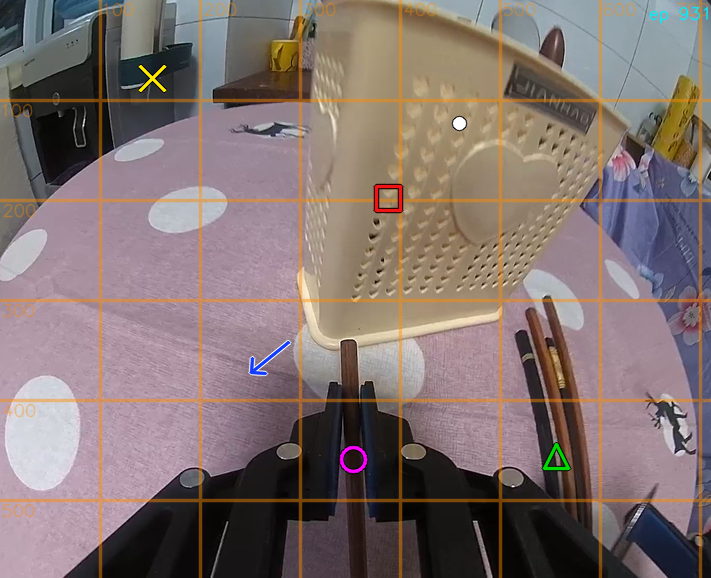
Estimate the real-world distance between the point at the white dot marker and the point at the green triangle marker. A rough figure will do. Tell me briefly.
Looks like 18 centimetres.
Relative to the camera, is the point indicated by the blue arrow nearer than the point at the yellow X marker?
Yes.
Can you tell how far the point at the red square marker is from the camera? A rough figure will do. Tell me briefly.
10 centimetres.
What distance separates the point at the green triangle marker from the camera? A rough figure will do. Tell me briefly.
About 14 centimetres from the camera.
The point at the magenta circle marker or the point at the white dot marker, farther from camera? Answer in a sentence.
The point at the magenta circle marker is further away.
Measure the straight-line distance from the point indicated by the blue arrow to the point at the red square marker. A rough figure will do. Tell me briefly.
About 11 centimetres, straight-line.
